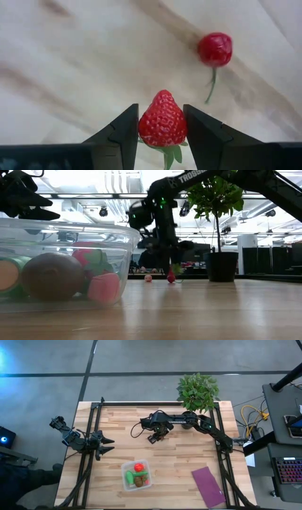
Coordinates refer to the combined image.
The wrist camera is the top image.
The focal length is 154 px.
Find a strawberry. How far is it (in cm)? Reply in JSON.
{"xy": [162, 120], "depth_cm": 8.9}
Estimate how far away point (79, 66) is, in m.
0.123
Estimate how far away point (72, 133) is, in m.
0.155
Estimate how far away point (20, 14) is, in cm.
10.3
